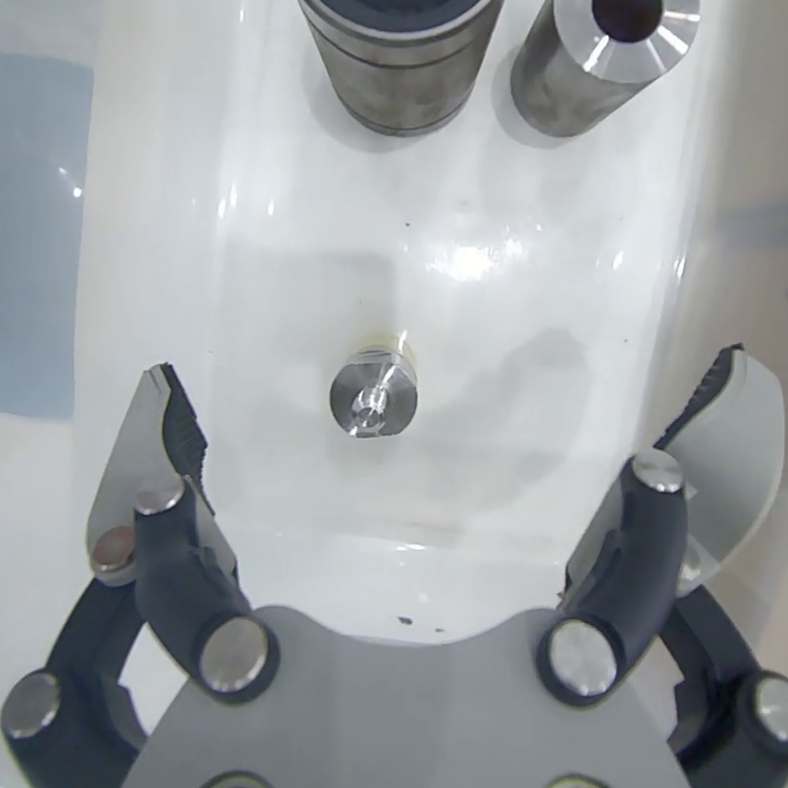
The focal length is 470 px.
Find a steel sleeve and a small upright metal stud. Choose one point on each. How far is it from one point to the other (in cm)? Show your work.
Steel sleeve: pixel (612, 37), depth ≈ 12.0 cm
Small upright metal stud: pixel (374, 401), depth ≈ 12.7 cm
Gap across the image ≈ 11.7 cm
Depth gap = 12.7 − 12.0 = 0.7 cm
Total distance = √(gap across the image² + depth gap²) = √(11.7² + 0.7²) = 11.7 cm
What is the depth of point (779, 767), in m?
0.06
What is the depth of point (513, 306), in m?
0.17
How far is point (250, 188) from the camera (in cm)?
16.4
